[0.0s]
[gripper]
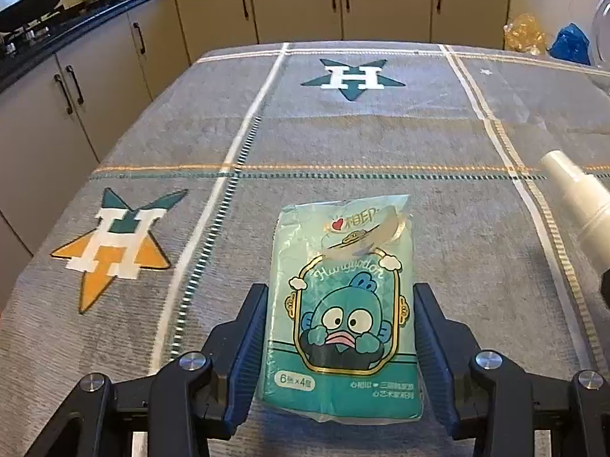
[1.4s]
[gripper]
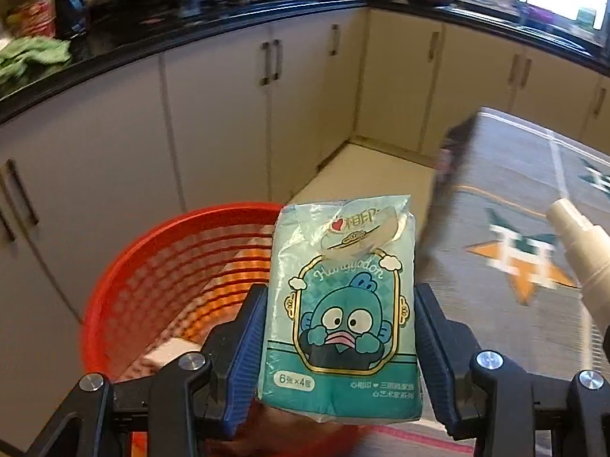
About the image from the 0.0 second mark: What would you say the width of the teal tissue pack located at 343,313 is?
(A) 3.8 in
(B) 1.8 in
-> B
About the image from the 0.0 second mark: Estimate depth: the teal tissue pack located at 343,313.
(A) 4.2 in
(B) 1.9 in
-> A
